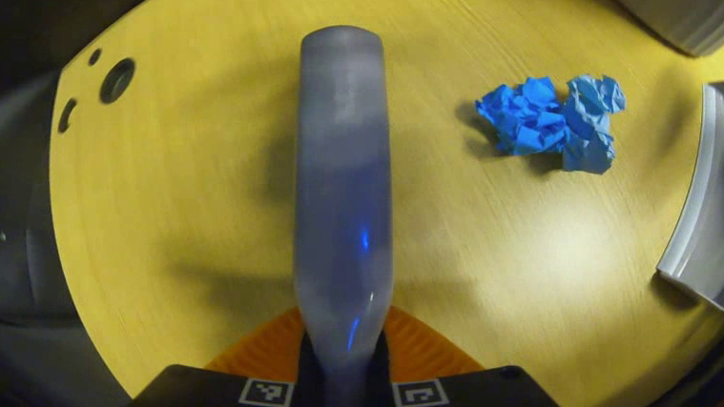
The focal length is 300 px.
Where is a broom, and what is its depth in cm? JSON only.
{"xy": [343, 180], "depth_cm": 10.0}
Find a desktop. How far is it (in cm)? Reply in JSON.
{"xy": [195, 199], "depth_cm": 16.7}
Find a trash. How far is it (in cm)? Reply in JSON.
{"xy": [549, 121], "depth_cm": 11.8}
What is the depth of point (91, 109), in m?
0.221
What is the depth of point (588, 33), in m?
0.147
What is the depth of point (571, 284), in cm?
11.6
